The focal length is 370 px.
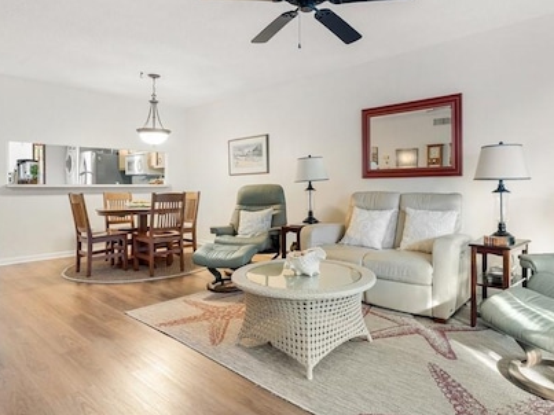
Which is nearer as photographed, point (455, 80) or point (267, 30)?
point (267, 30)

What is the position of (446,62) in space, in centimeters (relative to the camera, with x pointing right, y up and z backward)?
(172, 147, -359)

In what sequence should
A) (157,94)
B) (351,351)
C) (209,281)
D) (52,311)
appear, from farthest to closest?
(157,94), (209,281), (52,311), (351,351)

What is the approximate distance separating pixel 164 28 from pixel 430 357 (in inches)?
135

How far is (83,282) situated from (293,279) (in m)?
2.88

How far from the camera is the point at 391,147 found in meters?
4.05

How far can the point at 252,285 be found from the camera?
232cm

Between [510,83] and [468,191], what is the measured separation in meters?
1.06

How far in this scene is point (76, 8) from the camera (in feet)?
10.1

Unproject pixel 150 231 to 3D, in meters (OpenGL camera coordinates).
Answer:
(-1.45, -0.27, -4.46)

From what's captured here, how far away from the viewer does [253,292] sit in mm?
2224

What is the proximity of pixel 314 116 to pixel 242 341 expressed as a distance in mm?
3205

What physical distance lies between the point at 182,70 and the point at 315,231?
2693mm

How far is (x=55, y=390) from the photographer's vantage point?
6.77 ft

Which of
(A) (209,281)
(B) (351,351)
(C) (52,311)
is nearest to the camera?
(B) (351,351)

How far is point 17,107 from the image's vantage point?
5.22 metres

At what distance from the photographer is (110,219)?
543 cm

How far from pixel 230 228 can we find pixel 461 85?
295 centimetres

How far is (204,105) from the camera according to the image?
21.6ft

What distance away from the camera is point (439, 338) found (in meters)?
2.54

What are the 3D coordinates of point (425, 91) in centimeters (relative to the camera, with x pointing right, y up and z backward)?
(157, 123, -377)

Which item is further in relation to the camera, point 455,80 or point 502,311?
point 455,80

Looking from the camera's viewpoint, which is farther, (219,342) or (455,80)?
(455,80)
